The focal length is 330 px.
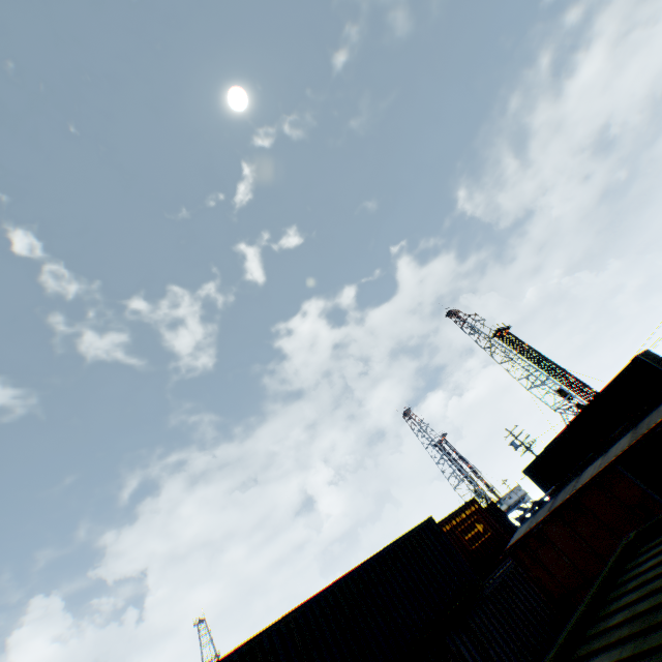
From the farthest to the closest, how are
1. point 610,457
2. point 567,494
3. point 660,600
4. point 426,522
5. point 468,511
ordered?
1. point 468,511
2. point 426,522
3. point 567,494
4. point 610,457
5. point 660,600

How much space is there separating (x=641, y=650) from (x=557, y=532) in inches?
381

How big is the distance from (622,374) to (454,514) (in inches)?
547

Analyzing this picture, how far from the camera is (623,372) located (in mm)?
20703

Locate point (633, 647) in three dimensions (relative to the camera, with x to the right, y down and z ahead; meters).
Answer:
(2.19, 2.29, 2.40)

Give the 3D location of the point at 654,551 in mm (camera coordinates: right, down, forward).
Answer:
(3504, 2394, 3588)

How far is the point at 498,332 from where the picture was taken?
58.6m

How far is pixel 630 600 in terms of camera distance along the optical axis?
10.0 feet

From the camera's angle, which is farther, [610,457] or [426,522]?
[426,522]

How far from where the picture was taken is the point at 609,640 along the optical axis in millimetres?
2721

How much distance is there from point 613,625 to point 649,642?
805 mm

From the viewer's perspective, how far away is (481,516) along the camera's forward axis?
18.5 meters

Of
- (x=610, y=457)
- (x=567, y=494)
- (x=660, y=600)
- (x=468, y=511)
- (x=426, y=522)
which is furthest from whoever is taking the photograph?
(x=468, y=511)

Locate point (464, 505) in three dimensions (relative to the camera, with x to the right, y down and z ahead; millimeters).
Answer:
(7594, 9881, 18766)

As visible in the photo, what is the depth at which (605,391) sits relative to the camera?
70.7ft

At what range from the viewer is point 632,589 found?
10.7ft

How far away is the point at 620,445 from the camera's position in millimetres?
8883

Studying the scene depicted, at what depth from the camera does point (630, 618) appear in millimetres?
2812

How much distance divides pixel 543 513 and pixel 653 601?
9366 millimetres

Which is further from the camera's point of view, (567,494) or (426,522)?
(426,522)

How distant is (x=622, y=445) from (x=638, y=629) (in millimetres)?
8187

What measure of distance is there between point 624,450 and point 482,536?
39.7ft

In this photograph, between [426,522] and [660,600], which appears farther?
[426,522]
